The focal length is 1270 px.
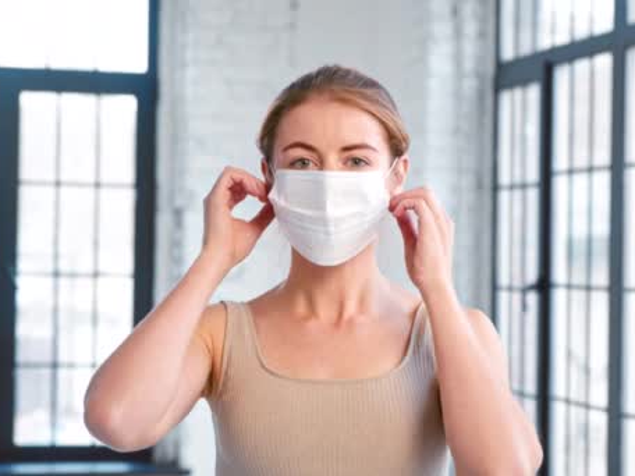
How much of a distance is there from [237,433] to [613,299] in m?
3.40

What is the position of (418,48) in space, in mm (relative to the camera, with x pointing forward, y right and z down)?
(5553, 440, -828)

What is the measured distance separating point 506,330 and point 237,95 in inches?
62.5

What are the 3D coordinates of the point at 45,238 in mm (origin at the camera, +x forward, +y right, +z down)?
(6041, -1292, 3)

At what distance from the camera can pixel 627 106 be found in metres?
4.61

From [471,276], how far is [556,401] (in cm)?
74

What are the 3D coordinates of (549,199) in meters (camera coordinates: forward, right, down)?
(5.20, 0.95, -0.16)

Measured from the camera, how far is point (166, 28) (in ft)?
19.3

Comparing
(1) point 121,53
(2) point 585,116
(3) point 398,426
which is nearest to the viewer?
(3) point 398,426

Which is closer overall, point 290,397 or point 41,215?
point 290,397

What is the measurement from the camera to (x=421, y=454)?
1506 mm

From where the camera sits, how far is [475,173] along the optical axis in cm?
564

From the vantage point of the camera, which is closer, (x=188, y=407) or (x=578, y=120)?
(x=188, y=407)

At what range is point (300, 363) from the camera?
1551 mm

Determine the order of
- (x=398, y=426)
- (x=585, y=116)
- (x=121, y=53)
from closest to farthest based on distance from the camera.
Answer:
(x=398, y=426) → (x=585, y=116) → (x=121, y=53)

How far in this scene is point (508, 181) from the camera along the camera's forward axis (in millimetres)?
5543

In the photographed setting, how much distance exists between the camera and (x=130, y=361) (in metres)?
1.57

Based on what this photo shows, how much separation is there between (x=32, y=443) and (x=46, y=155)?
1.36m

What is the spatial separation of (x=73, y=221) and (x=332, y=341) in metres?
4.68

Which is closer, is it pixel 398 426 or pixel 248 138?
pixel 398 426

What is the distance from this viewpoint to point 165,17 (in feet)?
19.3

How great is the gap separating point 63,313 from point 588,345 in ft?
8.28

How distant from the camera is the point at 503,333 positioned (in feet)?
18.2
